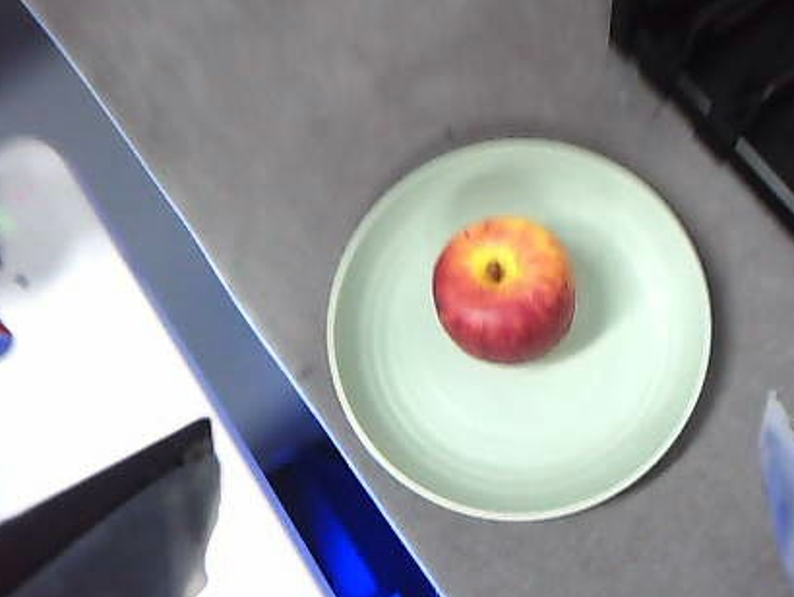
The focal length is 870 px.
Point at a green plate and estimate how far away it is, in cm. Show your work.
Pixel: (535, 440)
Endpoints: (328, 329), (709, 329)
Apparent size = 709 - 328 = 381 px
True size: about 19.9 cm
Depth = focal length * true size / apparent size = 870 * 19.9 / 381 = 45.4 cm
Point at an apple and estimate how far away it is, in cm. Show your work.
Pixel: (506, 295)
Endpoints: (503, 218), (503, 361)
Apparent size = 361 - 218 = 143 px
True size: about 7.0 cm
Depth = focal length * true size / apparent size = 870 * 7.0 / 143 = 42.6 cm
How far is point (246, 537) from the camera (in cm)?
45.6
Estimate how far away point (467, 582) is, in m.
0.44
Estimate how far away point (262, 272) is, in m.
0.50
